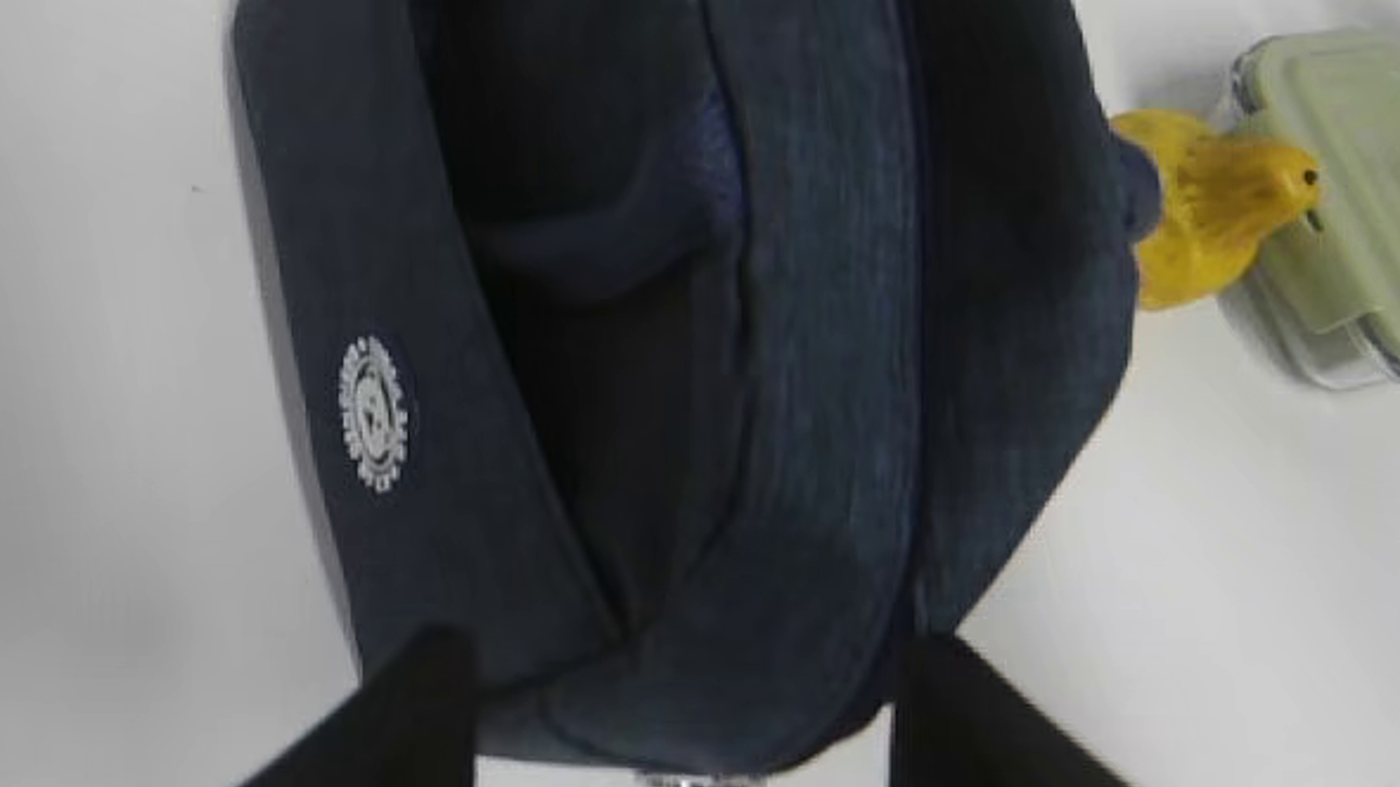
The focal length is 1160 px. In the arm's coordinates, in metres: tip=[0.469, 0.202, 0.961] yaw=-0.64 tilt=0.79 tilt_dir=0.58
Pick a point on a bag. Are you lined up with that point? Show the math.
Bag: at (690, 271)
Spot straight below the gripper: (412, 777)
Gap right in the picture ≈ 0.014 m
Gap up in the picture ≈ 0.072 m
Picture right, in the arm's axes = (cos(yaw), sin(yaw)) = (cos(-0.64), sin(-0.64)) = (0.802, -0.597)
Picture up, in the arm's axes = (-sin(yaw), cos(yaw)) = (0.597, 0.802)
Move = gap right * picture right + gap up * picture up = 0.014 * (0.802, -0.597) + 0.072 * (0.597, 0.802) = (0.054, 0.049) m
New position = tip + move = (0.469, 0.202) + (0.054, 0.049) = (0.523, 0.251) m
Length of the move = sqrt(0.054^2 + 0.049^2) = 0.073 m
Lined up (within 0.02 m)? 0.073 >= 0.02, so no
